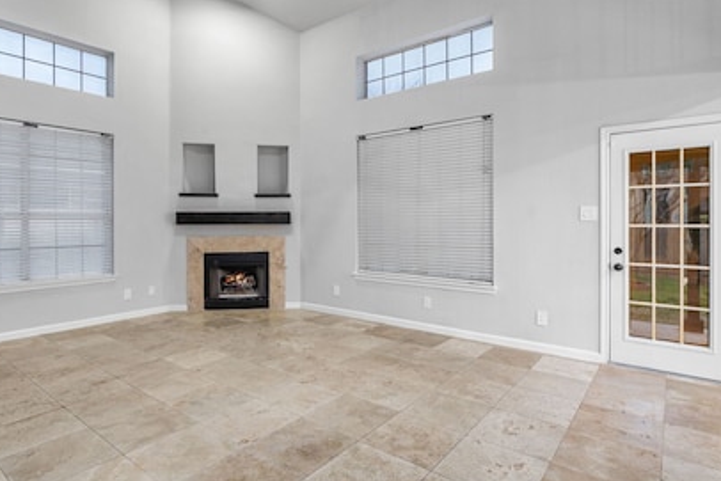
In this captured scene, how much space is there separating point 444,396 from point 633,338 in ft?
5.79

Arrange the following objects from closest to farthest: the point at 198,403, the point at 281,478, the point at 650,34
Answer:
the point at 281,478
the point at 198,403
the point at 650,34

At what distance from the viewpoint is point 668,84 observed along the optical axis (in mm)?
3468

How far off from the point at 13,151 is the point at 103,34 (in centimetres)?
167

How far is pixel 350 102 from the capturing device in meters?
5.41

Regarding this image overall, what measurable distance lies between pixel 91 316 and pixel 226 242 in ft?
5.75

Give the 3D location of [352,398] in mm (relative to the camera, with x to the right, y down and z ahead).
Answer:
(-64, 1072, 3079)

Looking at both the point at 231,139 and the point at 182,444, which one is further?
the point at 231,139

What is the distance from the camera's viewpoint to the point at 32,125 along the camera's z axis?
440 cm

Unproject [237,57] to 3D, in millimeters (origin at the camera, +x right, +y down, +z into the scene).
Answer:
(-1657, -2451, 5750)

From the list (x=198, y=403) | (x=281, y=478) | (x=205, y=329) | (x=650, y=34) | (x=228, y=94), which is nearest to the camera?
(x=281, y=478)

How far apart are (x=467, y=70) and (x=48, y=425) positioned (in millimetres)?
4597

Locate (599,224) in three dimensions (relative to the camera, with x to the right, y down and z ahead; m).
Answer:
(1.99, -0.15, 3.79)

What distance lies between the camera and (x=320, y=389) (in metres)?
3.23

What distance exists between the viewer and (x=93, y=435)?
98.1 inches

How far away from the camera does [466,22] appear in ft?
14.7

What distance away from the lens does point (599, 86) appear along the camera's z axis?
3738 millimetres

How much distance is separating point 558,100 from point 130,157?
4677 millimetres

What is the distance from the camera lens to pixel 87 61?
16.1ft

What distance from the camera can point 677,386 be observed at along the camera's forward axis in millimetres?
3398

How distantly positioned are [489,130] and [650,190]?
57.2 inches

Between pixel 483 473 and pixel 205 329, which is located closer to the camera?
pixel 483 473
